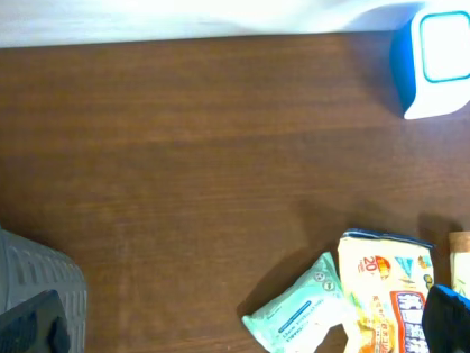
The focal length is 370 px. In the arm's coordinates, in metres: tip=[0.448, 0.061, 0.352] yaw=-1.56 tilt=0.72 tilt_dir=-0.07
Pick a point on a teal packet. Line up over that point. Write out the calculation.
Teal packet: at (288, 325)
Where the gripper would land: (223, 283)
Gap right in the picture ≈ 0.075 m
Gap up in the picture ≈ -0.045 m
Picture right, in the arm's axes = (cos(yaw), sin(yaw)) = (cos(-1.56), sin(-1.56)) = (0.011, -1.000)
Picture up, in the arm's axes = (-sin(yaw), cos(yaw)) = (1.000, 0.011)
Move = gap right × picture right + gap up × picture up = 0.075 × (0.011, -1.000) + (-0.045) × (1.000, 0.011) = (-0.044, -0.075) m
Target = tip + move = (0.448, 0.061) + (-0.044, -0.075) = (0.404, -0.014) m
Length of the move = √((-0.044)² + (-0.075)²) = 0.087 m
Lined up before moving (within 0.02 m)? 0.087 ≥ 0.02, so no
